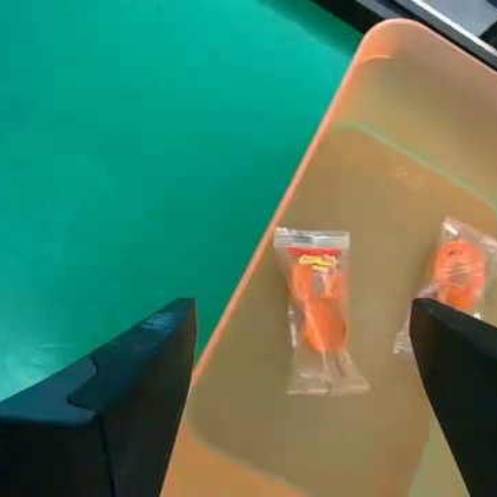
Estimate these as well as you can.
Calculate the tool-frame translation, excluding approach, that aligns the gripper with the orange bin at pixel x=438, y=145. [cm] Roughly is fine.
7 centimeters to the right; 3 centimeters up
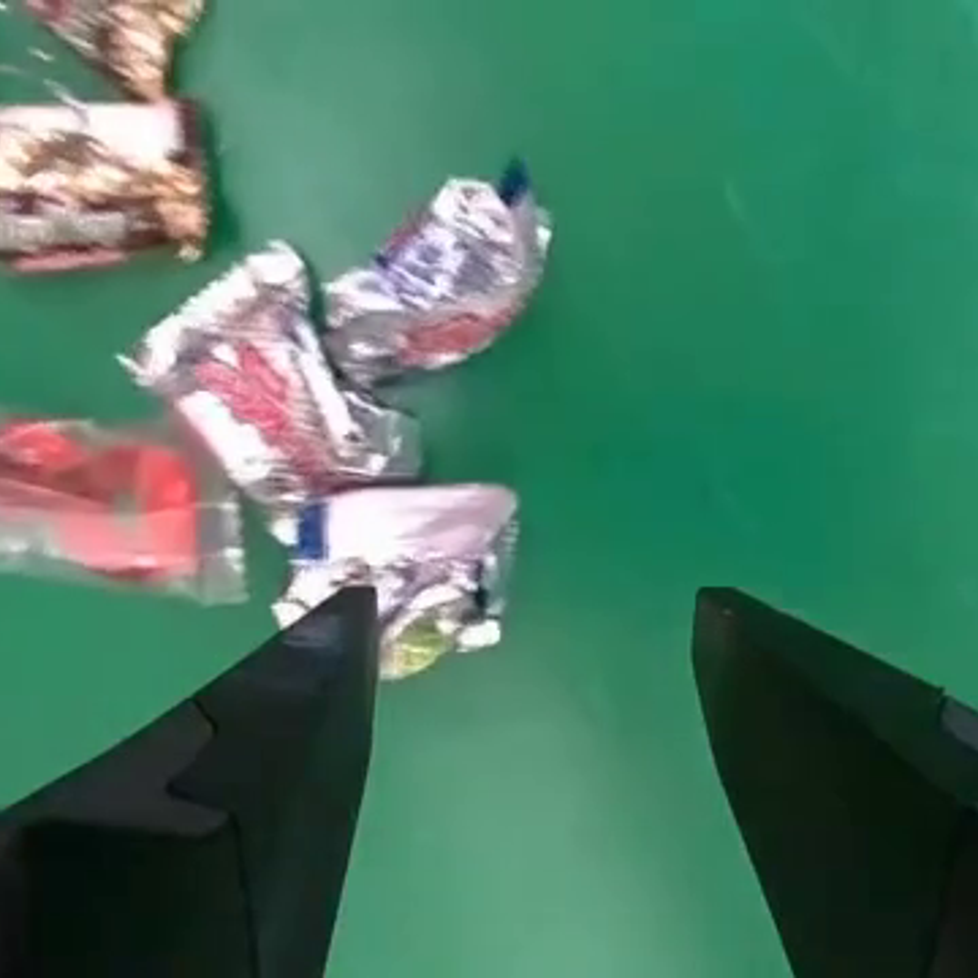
Calculate the tool-frame translation, excluding approach, that aligns the gripper with the silver wrapper at pixel x=419, y=308. [cm] Roughly is fine.
2 centimeters to the left; 3 centimeters up
